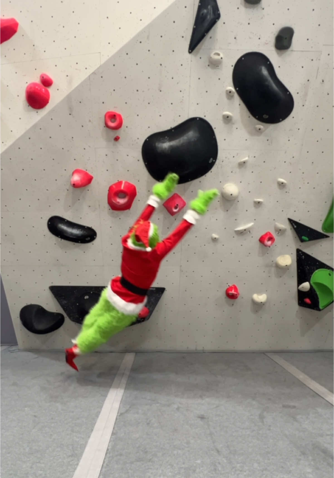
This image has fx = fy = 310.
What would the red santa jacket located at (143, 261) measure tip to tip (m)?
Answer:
Approx. 1.06 metres
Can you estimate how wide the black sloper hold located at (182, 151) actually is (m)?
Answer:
Approx. 0.82 metres
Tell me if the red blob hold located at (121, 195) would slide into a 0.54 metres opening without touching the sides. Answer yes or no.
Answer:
Yes
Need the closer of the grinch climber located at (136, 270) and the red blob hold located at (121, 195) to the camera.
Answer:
The grinch climber
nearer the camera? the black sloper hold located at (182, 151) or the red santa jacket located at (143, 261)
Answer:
The red santa jacket
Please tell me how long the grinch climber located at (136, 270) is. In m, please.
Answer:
Approx. 1.91 metres
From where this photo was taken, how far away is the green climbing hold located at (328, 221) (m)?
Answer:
Approx. 3.76 metres
